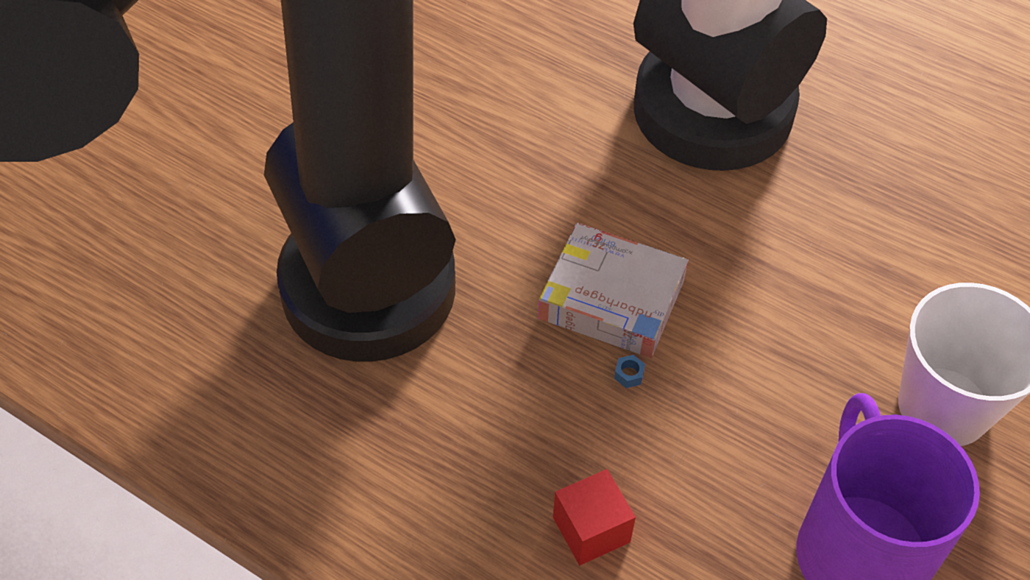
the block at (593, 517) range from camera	0.84 m
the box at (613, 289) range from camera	0.95 m
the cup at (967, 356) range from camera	0.93 m
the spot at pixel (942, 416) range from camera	0.87 m
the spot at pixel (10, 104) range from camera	0.60 m
